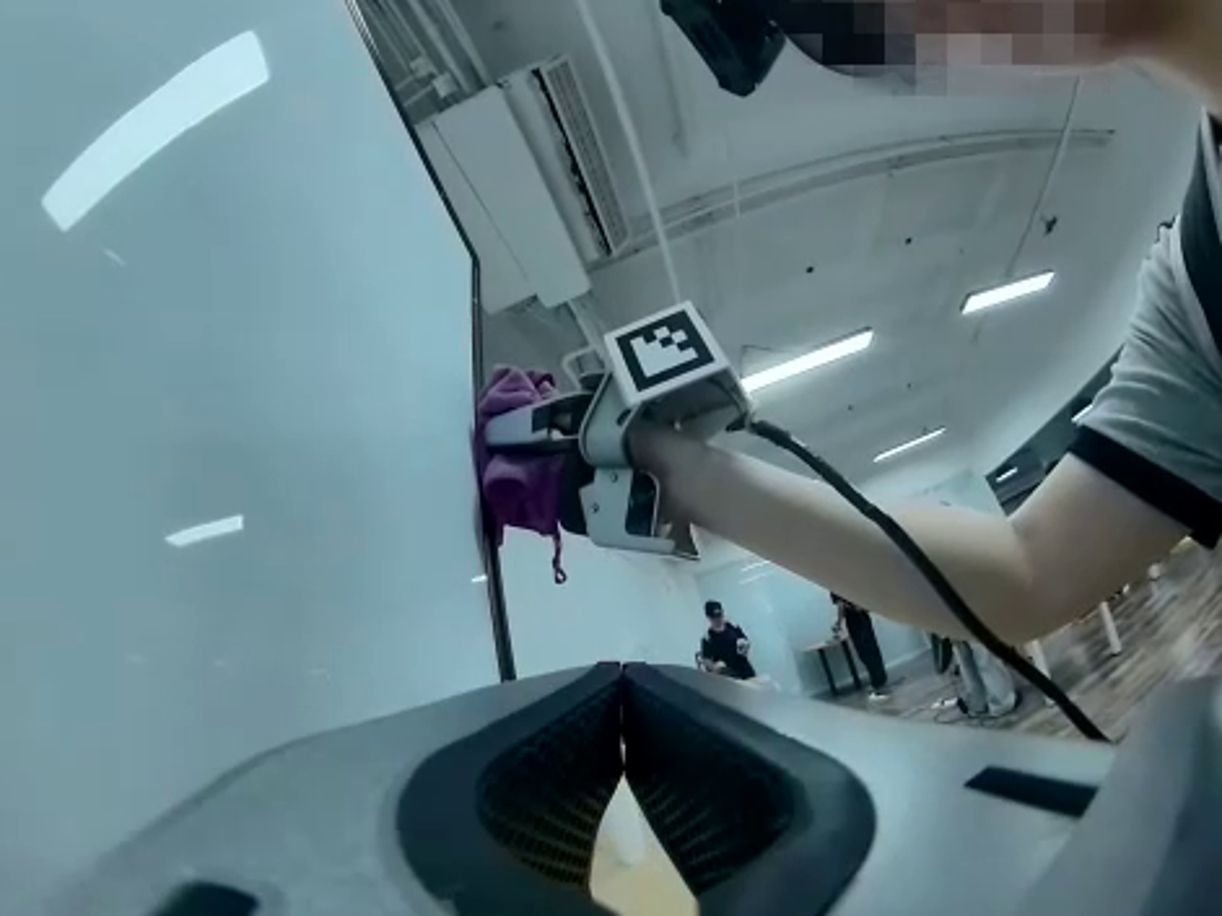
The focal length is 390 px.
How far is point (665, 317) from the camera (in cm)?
24.9
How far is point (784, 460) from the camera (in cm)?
530.0
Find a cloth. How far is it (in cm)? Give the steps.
Pixel: (517, 483)
Edges: (478, 476), (559, 474)
Span in the image = √((559 − 478)² + (476 − 474)²) = 81 px
Physical span ≈ 6.2 cm
Depth = focal length × physical span / span in the image = 390 × 6.2 / 81 = 29.9 cm
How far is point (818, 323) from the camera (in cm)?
342.4
